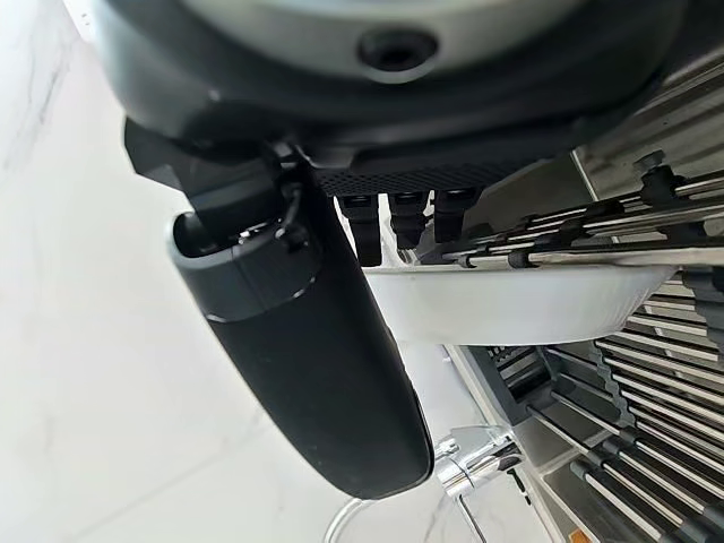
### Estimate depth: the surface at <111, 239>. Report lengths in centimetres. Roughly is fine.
50 cm or so.

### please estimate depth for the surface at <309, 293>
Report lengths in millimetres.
Estimated at 68 mm.

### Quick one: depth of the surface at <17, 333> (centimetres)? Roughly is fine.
It's 49 cm away.

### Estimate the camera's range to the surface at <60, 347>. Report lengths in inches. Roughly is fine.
Approximately 20 in.

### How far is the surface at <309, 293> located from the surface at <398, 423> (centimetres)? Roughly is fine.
Estimated: 5 cm.

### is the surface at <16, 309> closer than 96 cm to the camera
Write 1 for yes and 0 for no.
1

